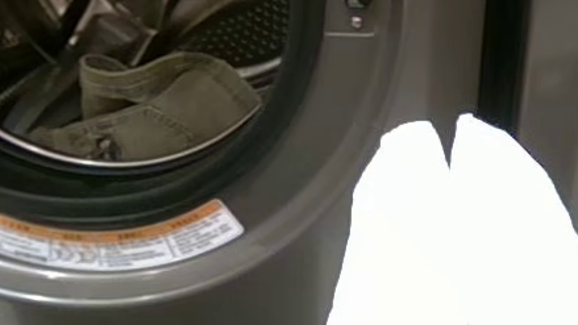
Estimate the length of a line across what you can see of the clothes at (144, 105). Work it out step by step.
Real size ≈ 10.0 cm
Edges: (143, 65), (147, 161)
Apparent size = √((147 - 143)² + (161 - 65)²) = 96 px
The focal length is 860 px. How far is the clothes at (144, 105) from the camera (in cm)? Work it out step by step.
Depth = focal length · real size / apparent size = 860 · 10.0 / 96 = 89.6 cm
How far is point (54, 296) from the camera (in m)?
0.78
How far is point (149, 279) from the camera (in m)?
0.79
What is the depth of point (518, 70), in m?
0.68
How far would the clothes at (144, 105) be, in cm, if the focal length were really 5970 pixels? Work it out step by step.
Depth = focal length · real size / apparent size = 5970 · 10.0 / 96 = 621.9 cm
